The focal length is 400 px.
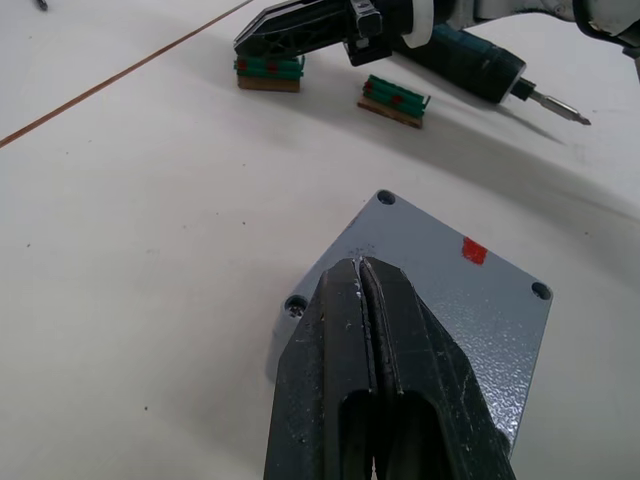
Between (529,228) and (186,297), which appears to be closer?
(186,297)

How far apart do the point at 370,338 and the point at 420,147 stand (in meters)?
0.220

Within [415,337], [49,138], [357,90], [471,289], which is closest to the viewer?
[415,337]

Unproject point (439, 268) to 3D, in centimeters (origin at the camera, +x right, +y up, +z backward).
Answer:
(4.3, -1.0, -14.0)

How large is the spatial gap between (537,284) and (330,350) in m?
0.114

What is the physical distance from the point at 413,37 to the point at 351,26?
0.044 m

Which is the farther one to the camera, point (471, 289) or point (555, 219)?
point (555, 219)

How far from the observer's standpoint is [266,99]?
0.254m

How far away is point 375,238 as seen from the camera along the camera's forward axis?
0.143 metres

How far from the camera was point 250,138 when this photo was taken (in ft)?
0.742

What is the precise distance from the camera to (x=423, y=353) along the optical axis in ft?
0.206

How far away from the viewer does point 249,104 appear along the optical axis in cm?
24.6

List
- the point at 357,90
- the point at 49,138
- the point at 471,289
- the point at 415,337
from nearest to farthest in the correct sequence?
1. the point at 415,337
2. the point at 471,289
3. the point at 49,138
4. the point at 357,90

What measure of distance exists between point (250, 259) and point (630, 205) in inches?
10.89

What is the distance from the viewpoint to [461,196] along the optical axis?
241mm

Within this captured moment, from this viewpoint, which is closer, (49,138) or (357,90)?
(49,138)

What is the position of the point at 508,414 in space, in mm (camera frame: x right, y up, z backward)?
(52, -47, -106)

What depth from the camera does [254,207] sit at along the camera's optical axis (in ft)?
0.640

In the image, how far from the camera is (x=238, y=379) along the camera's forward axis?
142mm

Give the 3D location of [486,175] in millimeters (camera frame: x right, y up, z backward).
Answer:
(112, 45, -261)

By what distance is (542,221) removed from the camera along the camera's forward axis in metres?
0.244

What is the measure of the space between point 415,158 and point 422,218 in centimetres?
11.3
